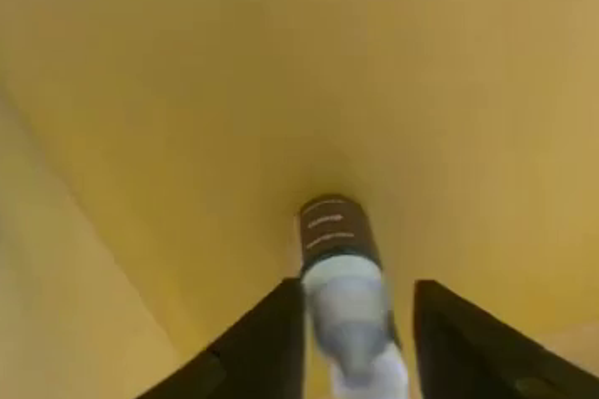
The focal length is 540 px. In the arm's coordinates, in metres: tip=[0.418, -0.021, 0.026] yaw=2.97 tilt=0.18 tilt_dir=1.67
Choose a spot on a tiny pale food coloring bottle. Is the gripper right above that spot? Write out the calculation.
Tiny pale food coloring bottle: at (356, 347)
Where the gripper would land: (364, 315)
Gap right in the picture ≈ -0.004 m
Gap up in the picture ≈ 0.004 m
Picture right, in the arm's axes = (cos(yaw), sin(yaw)) = (cos(2.97), sin(2.97)) = (-0.985, 0.171)
Picture up, in the arm's axes = (-sin(yaw), cos(yaw)) = (-0.171, -0.985)
Move = gap right · picture right + gap up · picture up = -0.004 · (-0.985, 0.171) + 0.004 · (-0.171, -0.985) = (0.003, -0.005) m
New position = tip + move = (0.418, -0.021) + (0.003, -0.005) = (0.421, -0.026) m
Length of the move = √(0.003² + (-0.005)²) = 0.006 m
Lined up (within 0.02 m)? 0.006 < 0.02, so yes
